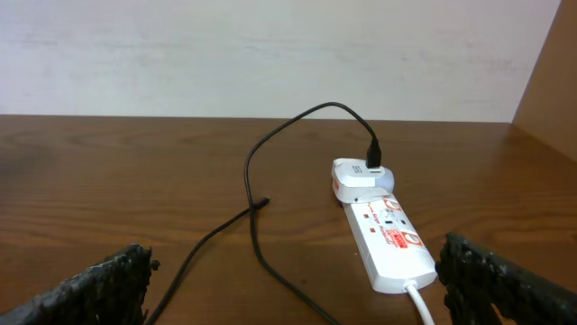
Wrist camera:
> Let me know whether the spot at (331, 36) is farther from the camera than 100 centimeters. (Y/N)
N
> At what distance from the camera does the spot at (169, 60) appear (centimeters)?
54.8 centimeters
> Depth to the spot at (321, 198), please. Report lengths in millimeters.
391 millimeters
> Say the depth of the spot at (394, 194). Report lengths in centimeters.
40.6 centimeters
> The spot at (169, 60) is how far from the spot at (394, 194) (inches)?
18.2 inches
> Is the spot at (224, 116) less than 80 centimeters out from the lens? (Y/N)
Y
